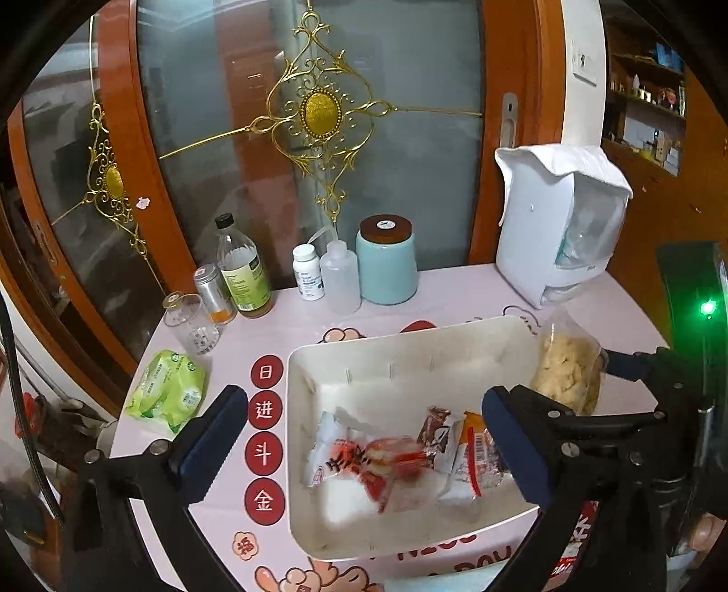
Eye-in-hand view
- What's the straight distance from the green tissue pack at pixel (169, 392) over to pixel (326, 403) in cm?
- About 24.6 cm apart.
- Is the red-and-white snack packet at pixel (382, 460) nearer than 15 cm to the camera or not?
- No
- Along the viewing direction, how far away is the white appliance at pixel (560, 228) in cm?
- The white appliance at pixel (560, 228) sits about 33.6 cm away.
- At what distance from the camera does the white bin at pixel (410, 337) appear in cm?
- That's 34.1 cm.
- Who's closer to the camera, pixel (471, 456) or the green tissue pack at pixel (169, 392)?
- Pixel (471, 456) is closer.
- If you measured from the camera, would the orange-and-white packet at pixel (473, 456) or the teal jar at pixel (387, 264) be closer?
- Looks like the orange-and-white packet.
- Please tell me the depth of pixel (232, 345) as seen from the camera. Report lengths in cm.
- It's 45.2 cm away.
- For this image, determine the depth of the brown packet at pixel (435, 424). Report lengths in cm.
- 31.9 cm, roughly.
